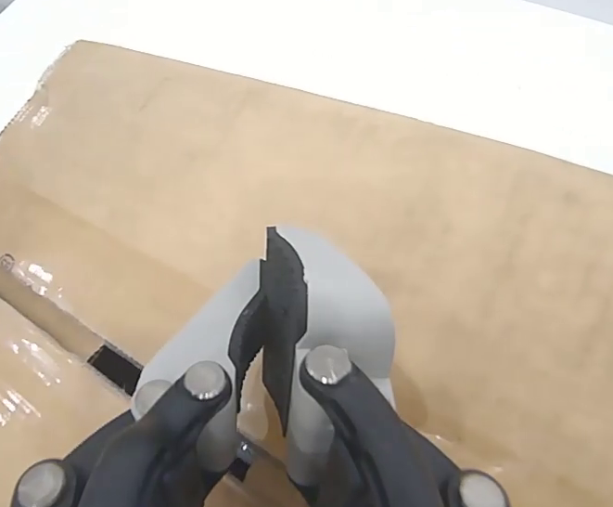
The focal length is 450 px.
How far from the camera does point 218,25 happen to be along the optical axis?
463 mm

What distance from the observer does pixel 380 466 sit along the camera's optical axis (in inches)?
2.73

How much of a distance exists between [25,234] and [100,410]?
0.285 feet

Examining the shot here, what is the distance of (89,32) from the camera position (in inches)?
20.24

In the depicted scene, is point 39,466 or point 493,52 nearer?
point 39,466

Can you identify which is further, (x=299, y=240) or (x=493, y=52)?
(x=493, y=52)

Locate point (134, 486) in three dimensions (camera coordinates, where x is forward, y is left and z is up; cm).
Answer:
(6.3, 2.6, -3.5)

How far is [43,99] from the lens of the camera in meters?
0.206

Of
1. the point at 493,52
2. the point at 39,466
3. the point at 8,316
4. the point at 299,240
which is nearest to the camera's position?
the point at 39,466

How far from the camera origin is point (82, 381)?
13.2 cm

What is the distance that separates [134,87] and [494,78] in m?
0.281

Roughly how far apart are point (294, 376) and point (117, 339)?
7.8 cm

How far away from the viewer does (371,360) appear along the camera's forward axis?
0.095 m

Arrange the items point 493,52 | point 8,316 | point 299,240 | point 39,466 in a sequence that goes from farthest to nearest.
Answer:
point 493,52, point 8,316, point 299,240, point 39,466

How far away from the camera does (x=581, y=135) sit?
316mm

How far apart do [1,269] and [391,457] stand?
16.2 cm

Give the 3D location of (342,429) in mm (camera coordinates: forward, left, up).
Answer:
(77, -6, -31)

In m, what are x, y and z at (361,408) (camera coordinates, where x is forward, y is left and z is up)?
(0.079, -0.009, -0.027)

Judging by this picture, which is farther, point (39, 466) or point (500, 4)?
point (500, 4)

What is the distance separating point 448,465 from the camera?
76 millimetres

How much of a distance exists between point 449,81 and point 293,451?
1.134ft

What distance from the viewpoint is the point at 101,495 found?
61mm

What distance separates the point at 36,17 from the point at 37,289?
0.585 meters
